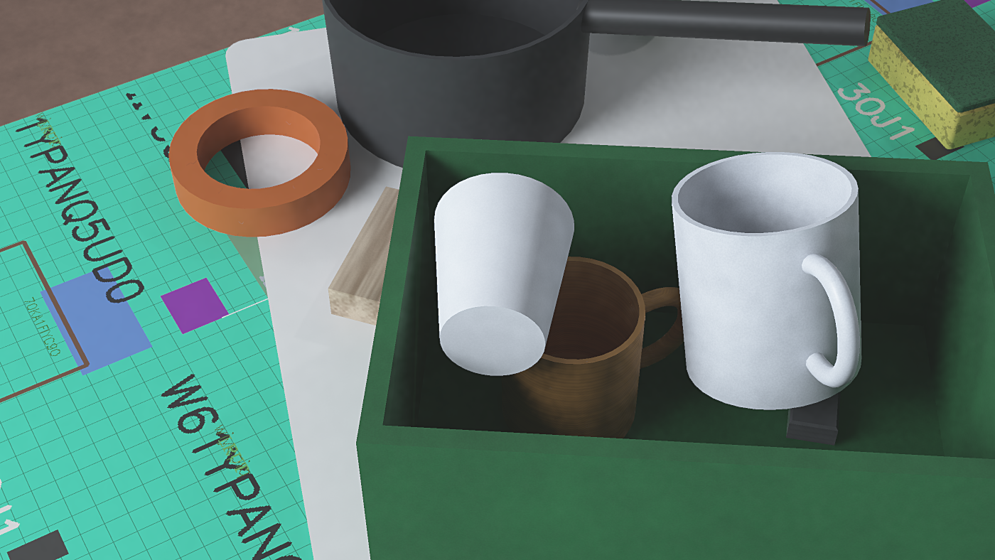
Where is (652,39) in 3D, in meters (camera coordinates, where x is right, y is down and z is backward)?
(0.107, -0.166, -1.029)

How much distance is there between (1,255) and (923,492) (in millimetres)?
552

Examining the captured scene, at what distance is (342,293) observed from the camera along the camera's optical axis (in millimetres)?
841

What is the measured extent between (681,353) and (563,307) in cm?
8.0

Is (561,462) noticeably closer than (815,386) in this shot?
Yes

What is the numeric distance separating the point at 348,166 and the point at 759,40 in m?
0.262

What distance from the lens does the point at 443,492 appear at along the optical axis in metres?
0.669

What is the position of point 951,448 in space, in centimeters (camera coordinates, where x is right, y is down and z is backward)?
(23.5, 8.7, -77.1)

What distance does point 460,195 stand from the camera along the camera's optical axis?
72.0 cm

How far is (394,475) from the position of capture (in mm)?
663

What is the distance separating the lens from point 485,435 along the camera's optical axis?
2.130 feet

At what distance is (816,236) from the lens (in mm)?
689

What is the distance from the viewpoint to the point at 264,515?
76.5cm

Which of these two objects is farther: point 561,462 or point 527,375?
point 527,375

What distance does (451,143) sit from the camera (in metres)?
0.778

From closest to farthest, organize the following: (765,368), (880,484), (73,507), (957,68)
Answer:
(880,484) < (765,368) < (73,507) < (957,68)

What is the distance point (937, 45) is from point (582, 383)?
388 mm
